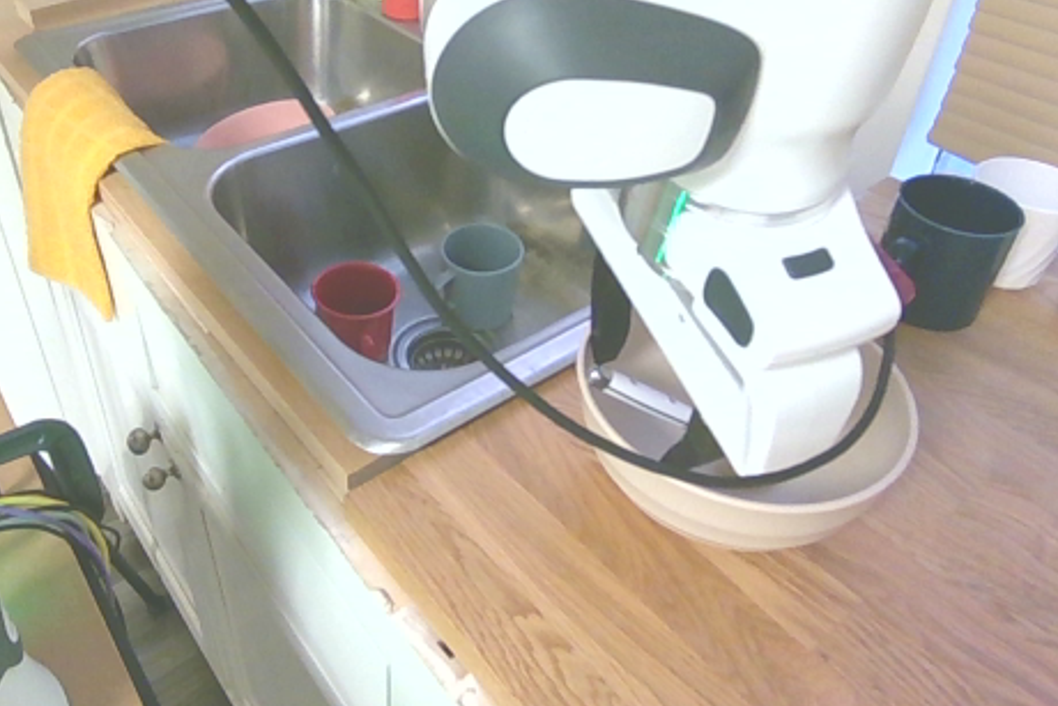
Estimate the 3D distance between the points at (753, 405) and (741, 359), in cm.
2.0
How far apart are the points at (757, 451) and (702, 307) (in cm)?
6.5
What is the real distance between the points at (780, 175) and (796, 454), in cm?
12.7
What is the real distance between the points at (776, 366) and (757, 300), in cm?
3.2
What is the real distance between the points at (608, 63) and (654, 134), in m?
0.035
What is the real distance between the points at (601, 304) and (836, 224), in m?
0.179
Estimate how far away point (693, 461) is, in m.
0.478
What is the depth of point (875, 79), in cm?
31.4
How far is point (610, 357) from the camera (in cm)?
56.7
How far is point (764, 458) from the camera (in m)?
0.385
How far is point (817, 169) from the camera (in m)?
0.347
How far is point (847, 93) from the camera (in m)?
0.315
